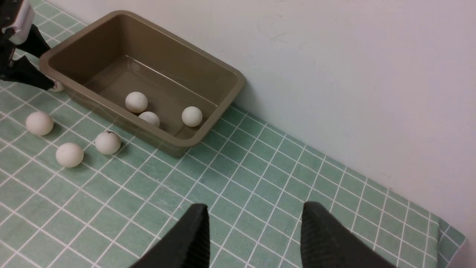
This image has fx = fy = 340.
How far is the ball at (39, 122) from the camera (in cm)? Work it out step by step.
True size ~ 3.7 cm
Endpoints: (30, 132), (47, 115)
Apparent size = sqrt((47 - 30)**2 + (132 - 115)**2) = 24 px
Depth = focal length * true size / apparent size = 340 * 3.7 / 24 = 52.4 cm
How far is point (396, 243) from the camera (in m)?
0.635
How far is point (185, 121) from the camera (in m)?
0.639
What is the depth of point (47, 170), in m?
0.541
